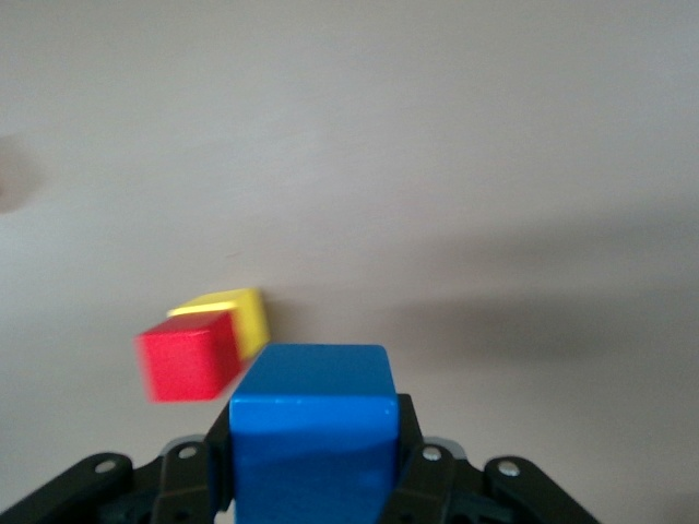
Which of the blue block at (314, 431) and pixel (85, 252) is the camera farther from?
Pixel (85, 252)
how far apart pixel (481, 50) and the blue block at (314, 431)
(in centimeters)
28.4 centimeters
Based on this photo, what's the distance between pixel (50, 173) and pixel (626, 508) in centimeters?
56.6 centimeters
What's the camera's distance to pixel (324, 490) in centimeters?
12.4 centimeters
I want the depth gap: how far behind pixel (481, 50) is pixel (50, 173) in centimeters?
7.6 centimeters
Compute the depth of pixel (345, 44) in camera coordinates. (in centimeters)
31.1 centimeters
Tell me the distance from the viewpoint to pixel (626, 508). (in centimeters)
34.0 centimeters
